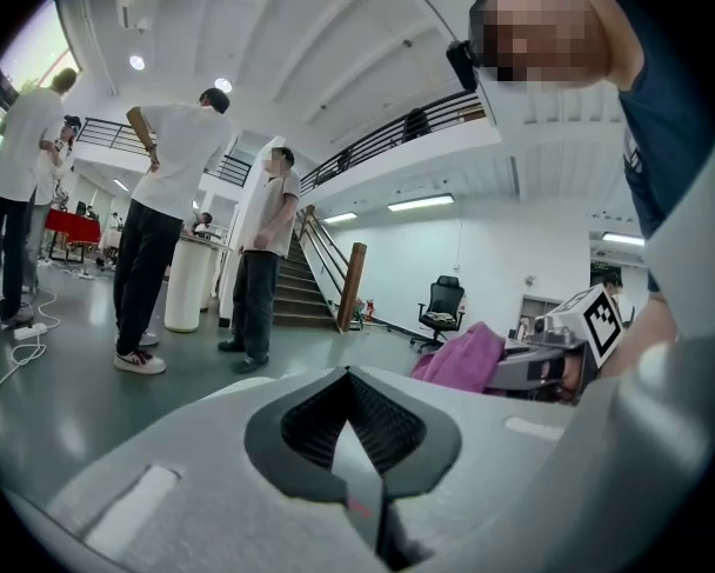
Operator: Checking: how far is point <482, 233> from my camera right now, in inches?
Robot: 95.0 in
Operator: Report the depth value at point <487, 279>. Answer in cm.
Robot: 230.7 cm
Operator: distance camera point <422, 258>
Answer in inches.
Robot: 123.2 in
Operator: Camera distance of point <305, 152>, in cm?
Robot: 531.6 cm
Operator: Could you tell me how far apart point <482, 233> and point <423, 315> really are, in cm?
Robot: 162.5 cm
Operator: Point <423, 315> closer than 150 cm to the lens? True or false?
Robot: false
